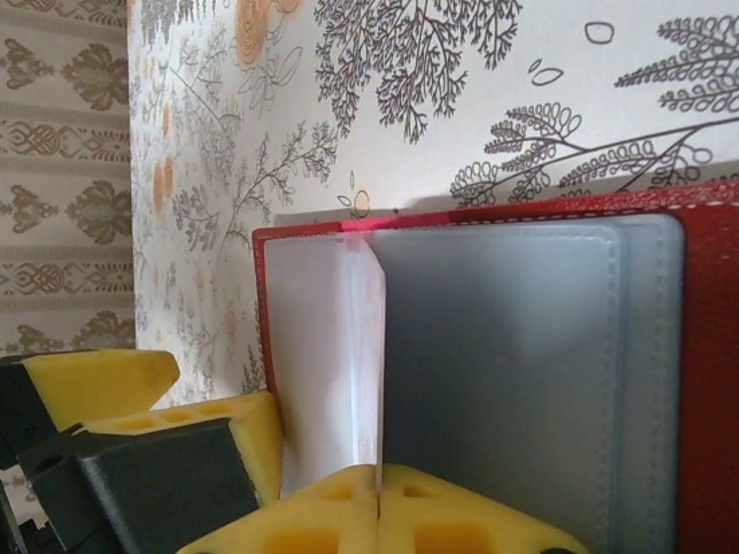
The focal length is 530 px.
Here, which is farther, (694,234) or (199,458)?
(199,458)

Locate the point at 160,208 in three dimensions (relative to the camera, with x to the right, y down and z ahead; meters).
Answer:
(-0.153, -0.050, 0.383)

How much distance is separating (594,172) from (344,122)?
3.23 inches

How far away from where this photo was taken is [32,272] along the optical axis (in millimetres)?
534

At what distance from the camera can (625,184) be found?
0.07 m

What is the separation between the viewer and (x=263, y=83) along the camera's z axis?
0.20 meters

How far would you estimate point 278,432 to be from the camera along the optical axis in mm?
172

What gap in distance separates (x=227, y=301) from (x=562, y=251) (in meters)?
0.19

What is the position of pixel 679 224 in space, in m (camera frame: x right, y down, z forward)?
(0.038, -0.006, 0.063)

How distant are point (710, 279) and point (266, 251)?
141mm

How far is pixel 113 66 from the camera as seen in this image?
0.56 meters

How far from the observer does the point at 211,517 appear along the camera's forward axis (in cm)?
13.8

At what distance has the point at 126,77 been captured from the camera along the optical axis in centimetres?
57.0

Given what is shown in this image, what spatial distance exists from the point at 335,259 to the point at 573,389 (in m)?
0.08

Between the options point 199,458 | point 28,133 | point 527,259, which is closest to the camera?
point 527,259

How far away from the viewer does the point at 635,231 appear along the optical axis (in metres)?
0.07

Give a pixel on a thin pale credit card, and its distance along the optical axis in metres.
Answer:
(342,358), 0.141 metres

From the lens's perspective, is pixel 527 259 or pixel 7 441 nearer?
pixel 527 259
